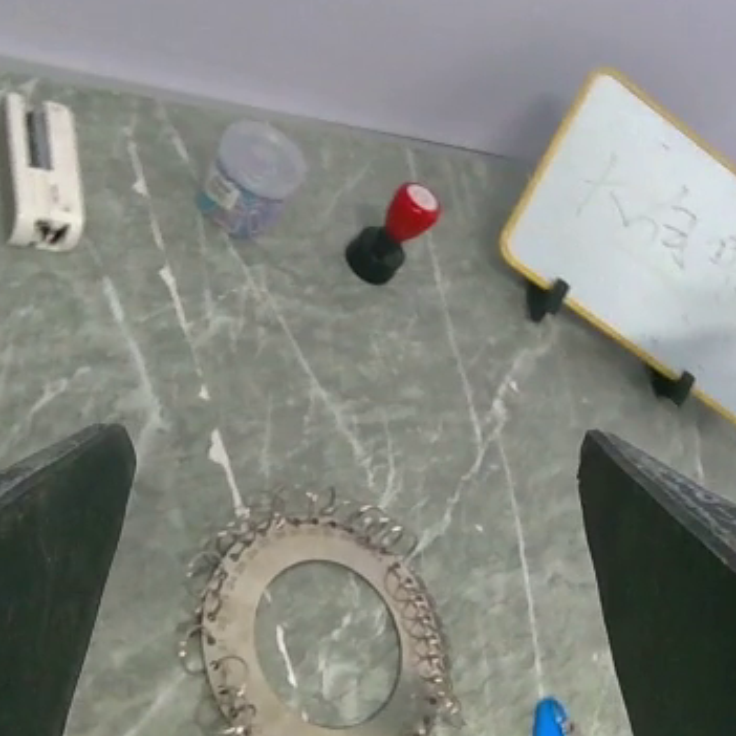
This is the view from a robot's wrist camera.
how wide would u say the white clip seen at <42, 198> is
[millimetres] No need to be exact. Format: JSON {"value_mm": 38}
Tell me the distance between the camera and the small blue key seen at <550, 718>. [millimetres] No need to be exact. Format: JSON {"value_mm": 466}
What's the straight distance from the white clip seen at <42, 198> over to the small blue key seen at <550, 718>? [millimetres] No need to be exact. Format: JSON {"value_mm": 409}
